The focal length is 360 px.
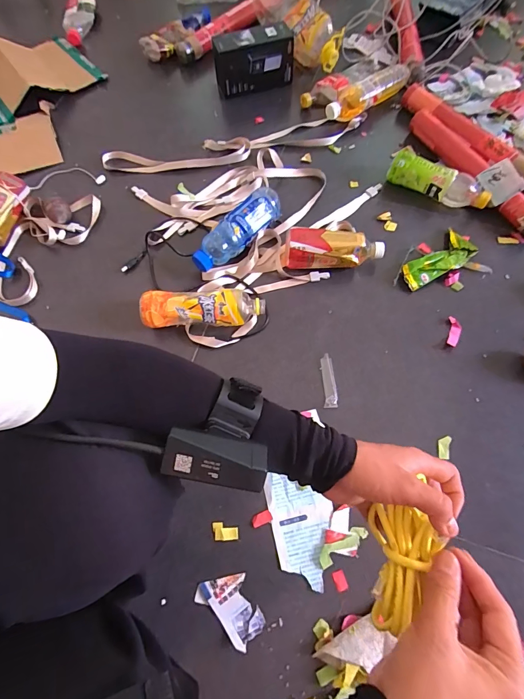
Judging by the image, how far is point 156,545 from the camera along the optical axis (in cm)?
24.0

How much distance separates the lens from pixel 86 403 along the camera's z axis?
0.26 metres

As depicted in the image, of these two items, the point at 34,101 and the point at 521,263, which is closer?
the point at 521,263

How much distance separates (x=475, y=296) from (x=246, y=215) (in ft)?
1.48

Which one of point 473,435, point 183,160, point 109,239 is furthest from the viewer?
point 183,160

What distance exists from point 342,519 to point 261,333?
1.072 ft

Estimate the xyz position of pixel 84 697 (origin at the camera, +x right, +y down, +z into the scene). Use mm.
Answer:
(-96, 187, 193)

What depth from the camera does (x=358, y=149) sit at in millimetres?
811

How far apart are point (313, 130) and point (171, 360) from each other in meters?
0.79

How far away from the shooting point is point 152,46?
35.79 inches

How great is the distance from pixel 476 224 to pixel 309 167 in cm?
36.9

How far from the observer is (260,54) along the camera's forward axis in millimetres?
815

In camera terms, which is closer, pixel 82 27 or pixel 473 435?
pixel 473 435

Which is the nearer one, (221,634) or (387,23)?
(221,634)

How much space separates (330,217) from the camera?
734 mm

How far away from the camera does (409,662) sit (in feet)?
0.69

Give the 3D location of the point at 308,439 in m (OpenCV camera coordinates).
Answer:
(0.036, 0.070, 0.276)

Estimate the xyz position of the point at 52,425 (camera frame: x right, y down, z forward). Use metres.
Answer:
(-0.142, 0.051, 0.242)

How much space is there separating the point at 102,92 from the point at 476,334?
1.05m

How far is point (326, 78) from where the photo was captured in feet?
2.83

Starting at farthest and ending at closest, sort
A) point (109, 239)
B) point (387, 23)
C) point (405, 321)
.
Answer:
point (387, 23) → point (109, 239) → point (405, 321)

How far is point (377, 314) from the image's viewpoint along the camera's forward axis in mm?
645

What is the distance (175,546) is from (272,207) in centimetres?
60.7
